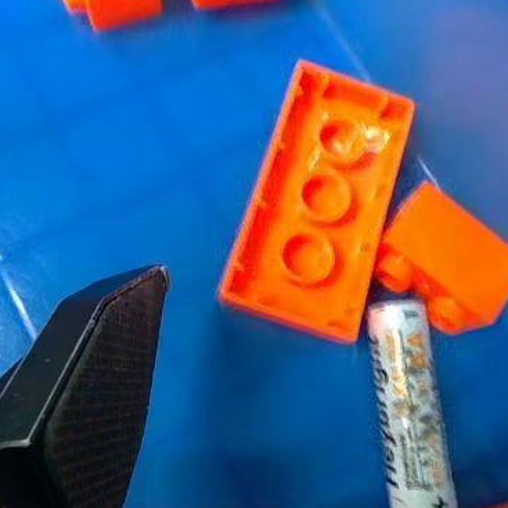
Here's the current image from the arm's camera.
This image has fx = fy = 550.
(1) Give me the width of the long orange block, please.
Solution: 1.2 inches
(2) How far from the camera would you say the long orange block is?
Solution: 4.9 inches
